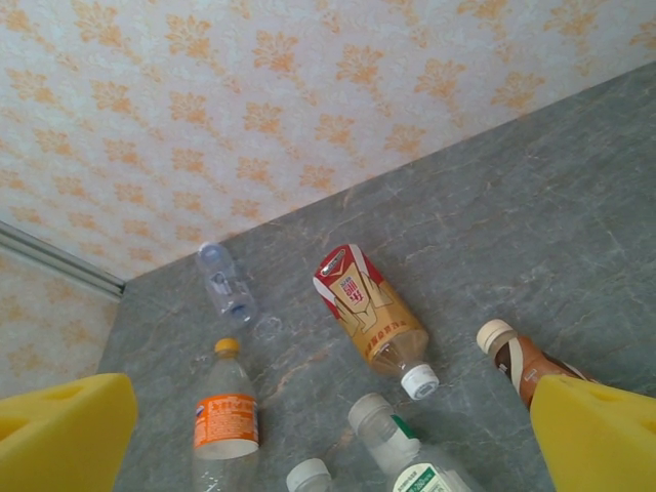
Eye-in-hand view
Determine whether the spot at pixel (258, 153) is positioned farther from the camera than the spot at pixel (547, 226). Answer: Yep
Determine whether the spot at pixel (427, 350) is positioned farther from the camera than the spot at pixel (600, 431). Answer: Yep
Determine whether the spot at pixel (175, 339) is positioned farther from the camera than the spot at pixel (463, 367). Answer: Yep
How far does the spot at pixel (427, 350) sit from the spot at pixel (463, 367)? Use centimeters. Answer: Roughly 4.1cm
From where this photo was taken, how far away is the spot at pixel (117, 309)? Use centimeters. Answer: Roughly 81.6cm
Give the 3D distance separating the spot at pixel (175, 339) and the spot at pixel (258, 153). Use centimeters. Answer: Roughly 33.4cm
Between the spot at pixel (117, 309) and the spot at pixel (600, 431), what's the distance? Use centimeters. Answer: Roughly 89.6cm
